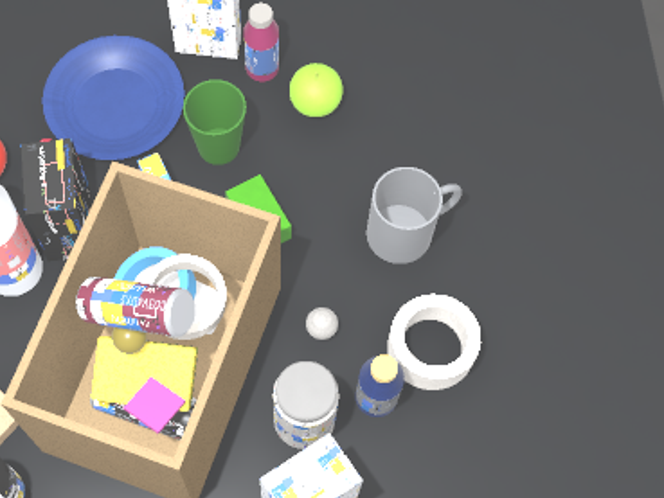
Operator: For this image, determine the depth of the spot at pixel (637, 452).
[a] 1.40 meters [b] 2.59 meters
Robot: [a]
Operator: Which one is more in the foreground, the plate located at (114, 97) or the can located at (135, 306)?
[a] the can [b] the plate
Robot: [a]
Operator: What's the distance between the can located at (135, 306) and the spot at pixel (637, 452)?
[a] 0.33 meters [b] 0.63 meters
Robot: [b]
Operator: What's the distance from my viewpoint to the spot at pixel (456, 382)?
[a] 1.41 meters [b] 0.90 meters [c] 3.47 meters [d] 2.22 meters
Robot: [a]
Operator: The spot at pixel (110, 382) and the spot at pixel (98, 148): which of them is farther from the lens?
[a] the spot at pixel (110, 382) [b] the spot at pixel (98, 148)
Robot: [b]
